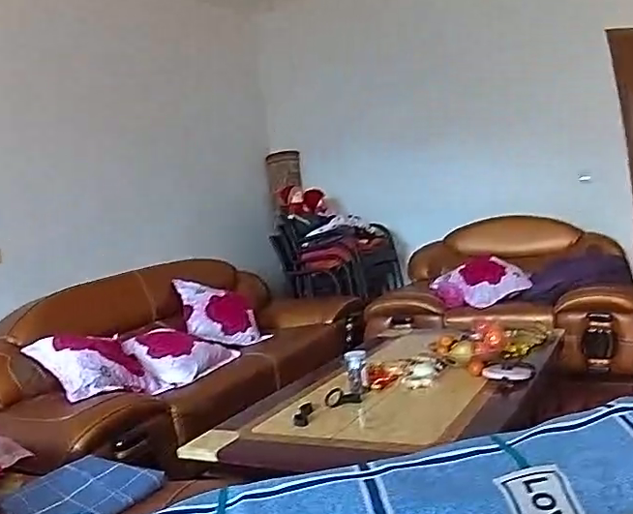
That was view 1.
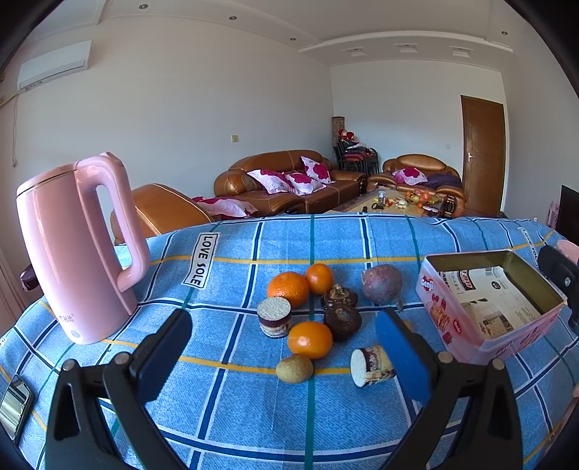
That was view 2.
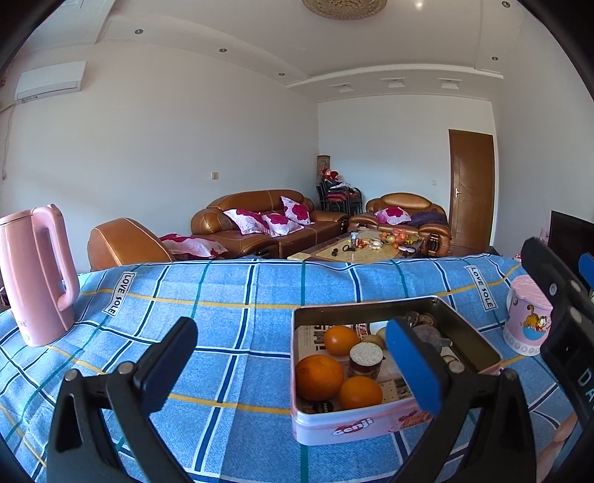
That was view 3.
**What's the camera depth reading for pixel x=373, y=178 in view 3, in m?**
3.9

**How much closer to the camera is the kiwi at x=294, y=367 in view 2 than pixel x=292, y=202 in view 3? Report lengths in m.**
3.0

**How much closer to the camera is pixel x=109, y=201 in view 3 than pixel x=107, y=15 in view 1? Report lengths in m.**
1.8

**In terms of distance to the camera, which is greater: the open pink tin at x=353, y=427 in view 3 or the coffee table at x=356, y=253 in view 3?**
coffee table

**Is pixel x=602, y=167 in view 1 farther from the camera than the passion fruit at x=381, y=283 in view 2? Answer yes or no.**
yes

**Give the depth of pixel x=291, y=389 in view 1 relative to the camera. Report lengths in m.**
1.9

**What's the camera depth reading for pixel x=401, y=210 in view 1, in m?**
4.3

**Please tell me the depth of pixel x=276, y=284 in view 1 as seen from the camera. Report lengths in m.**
4.3

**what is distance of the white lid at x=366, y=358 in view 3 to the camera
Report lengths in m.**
0.2

